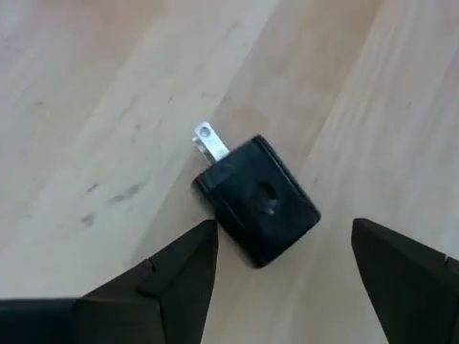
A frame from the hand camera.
- What is the fingertip distance to the metal prong?
a) 9.5 cm
b) 2.7 cm
c) 5.0 cm
d) 1.4 cm
- c)
- Distance the end effector must still advance to draw level with the black plug cube in cm?
- 1.0 cm
- vertical offset, wrist-cam image, gripper line to the black plug cube
(Unit: cm)
- Up 0.8 cm
- how much to nudge the hand left or right for the black plug cube
(Unit: cm)
- Left 1.0 cm
